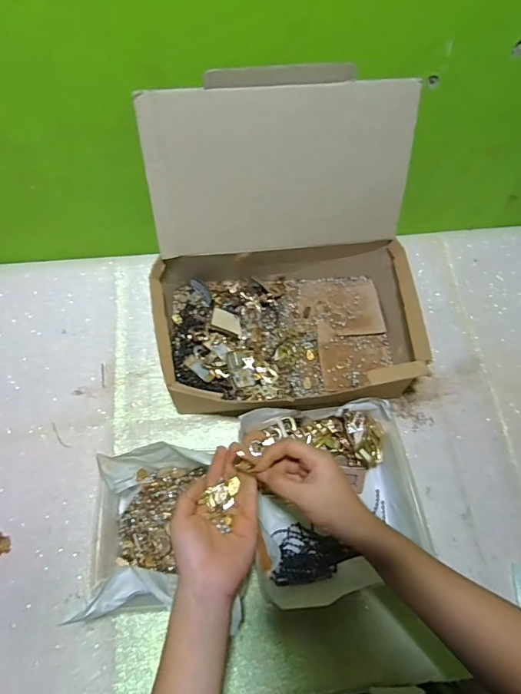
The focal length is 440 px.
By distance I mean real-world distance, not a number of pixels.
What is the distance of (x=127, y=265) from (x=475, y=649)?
2.083 feet

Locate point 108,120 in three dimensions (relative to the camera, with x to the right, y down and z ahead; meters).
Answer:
(-0.168, -0.251, 0.488)

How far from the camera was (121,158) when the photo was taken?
1.746ft

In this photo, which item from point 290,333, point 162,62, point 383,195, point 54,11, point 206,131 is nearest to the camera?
point 54,11

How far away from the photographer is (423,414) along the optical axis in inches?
23.95

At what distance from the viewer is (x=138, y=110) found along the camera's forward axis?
1.542ft

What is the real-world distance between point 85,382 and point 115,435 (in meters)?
0.09

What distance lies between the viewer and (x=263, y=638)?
19.70 inches

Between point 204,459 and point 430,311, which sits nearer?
point 204,459

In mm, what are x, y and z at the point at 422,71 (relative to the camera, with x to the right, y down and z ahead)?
(177, -301, 480)

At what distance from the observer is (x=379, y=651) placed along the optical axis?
493mm

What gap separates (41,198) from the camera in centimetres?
58.3

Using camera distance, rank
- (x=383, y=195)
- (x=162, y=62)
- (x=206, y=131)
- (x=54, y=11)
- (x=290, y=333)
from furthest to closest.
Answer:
1. (x=290, y=333)
2. (x=383, y=195)
3. (x=206, y=131)
4. (x=162, y=62)
5. (x=54, y=11)

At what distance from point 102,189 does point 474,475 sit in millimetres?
611

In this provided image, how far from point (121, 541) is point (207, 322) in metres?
0.29

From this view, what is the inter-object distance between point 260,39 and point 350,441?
0.44 m

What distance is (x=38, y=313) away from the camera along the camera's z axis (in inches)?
25.90

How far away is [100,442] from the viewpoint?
0.58m

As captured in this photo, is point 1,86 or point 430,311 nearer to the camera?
point 1,86

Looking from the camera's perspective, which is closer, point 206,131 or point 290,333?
point 206,131

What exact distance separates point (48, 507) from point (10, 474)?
69 mm

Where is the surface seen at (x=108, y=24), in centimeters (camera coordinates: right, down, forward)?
(-14.0, -29.8, 40.7)

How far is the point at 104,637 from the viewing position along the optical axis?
49.5 centimetres
